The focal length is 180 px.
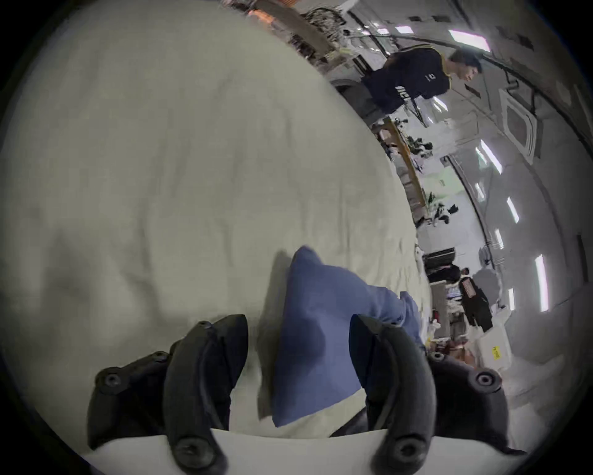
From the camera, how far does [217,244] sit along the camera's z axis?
100 mm

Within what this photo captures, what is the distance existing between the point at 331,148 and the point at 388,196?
367mm

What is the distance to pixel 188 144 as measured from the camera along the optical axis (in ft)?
0.306

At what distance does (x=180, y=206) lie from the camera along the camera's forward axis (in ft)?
0.283

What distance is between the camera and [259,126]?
0.148 metres

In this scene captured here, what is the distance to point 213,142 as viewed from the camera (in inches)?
4.29

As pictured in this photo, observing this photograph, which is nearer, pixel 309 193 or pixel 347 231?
pixel 309 193

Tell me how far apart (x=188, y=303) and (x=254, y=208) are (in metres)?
0.079

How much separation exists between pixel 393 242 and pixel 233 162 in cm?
45.0

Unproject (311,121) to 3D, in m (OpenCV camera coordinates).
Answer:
(0.023, -0.180, 0.235)

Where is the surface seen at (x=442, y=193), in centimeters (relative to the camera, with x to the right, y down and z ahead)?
(414.7, -128.1, 379.4)

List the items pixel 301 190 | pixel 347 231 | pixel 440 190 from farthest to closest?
pixel 440 190 → pixel 347 231 → pixel 301 190

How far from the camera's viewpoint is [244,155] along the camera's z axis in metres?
0.128

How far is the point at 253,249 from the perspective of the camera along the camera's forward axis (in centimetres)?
11.9

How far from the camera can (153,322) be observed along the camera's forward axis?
0.061m

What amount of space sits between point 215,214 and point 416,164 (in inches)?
203.57

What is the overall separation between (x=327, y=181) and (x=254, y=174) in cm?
12.0

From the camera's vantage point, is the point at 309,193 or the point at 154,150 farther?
the point at 309,193

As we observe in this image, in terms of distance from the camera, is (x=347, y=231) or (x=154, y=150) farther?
(x=347, y=231)

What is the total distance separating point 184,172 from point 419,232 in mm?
5569

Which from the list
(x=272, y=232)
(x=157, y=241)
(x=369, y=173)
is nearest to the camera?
(x=157, y=241)

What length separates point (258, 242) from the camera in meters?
0.123

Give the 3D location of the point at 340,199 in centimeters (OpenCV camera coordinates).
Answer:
(6.1, -5.4, 23.9)
